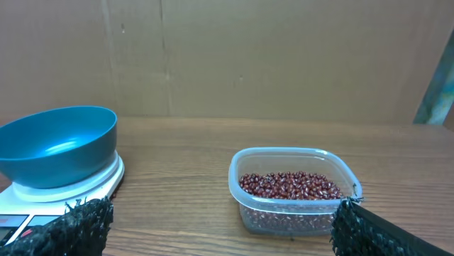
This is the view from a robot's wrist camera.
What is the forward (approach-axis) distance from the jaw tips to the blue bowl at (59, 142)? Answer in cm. 28.2 centimeters from the fingertips.
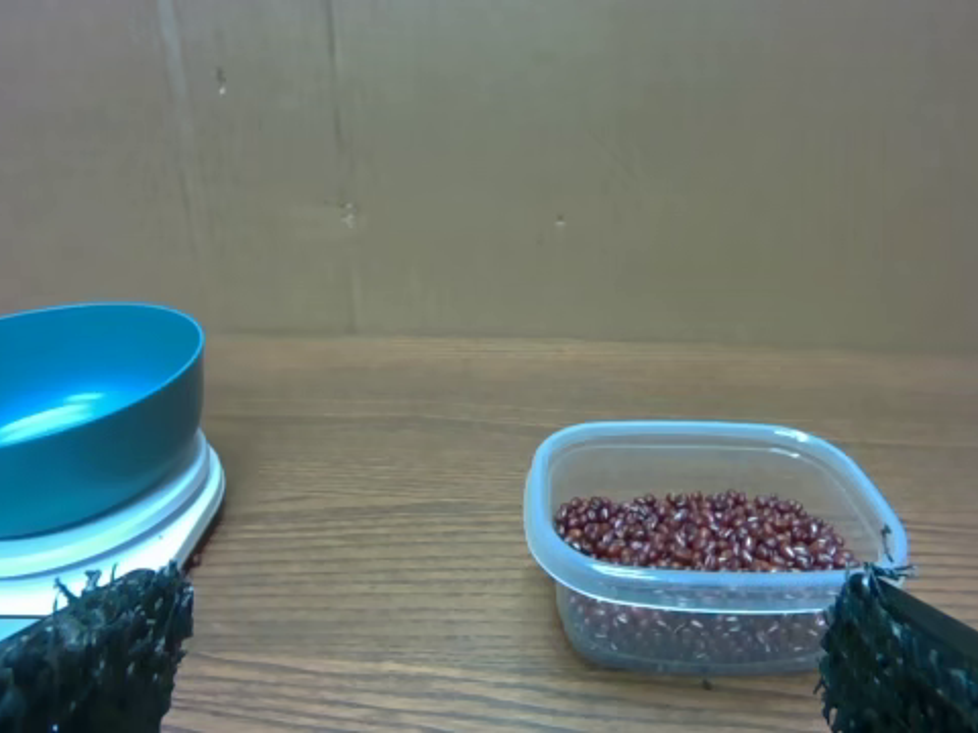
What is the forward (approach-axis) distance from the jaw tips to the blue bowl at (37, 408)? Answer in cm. 28.2 centimeters from the fingertips.
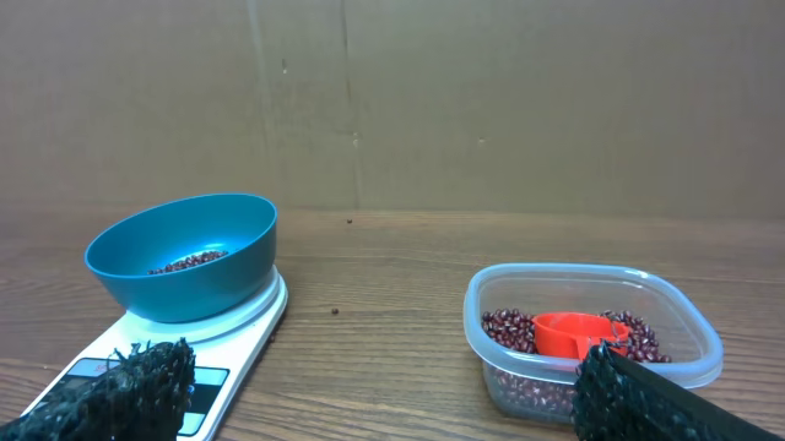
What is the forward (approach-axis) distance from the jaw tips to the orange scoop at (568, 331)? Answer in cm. 17.0 centimeters from the fingertips.
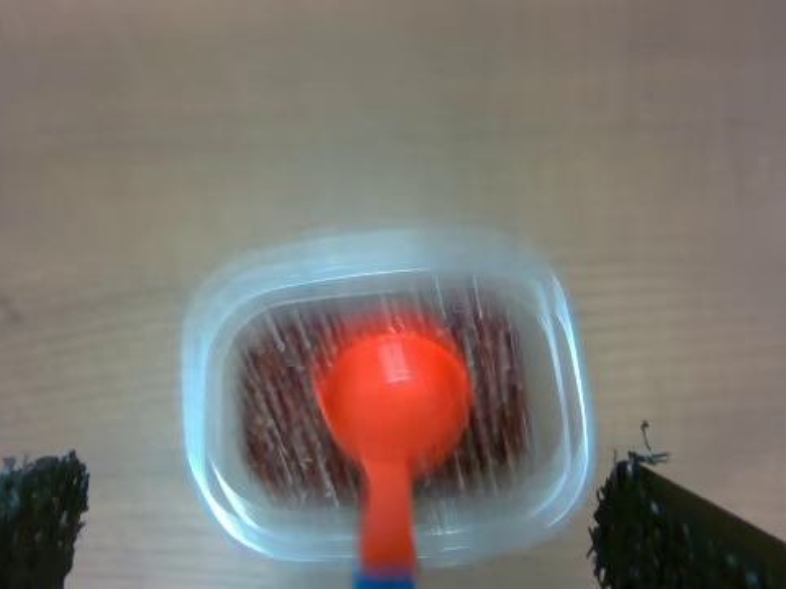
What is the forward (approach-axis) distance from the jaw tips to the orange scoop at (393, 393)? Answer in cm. 11.3 centimeters from the fingertips.
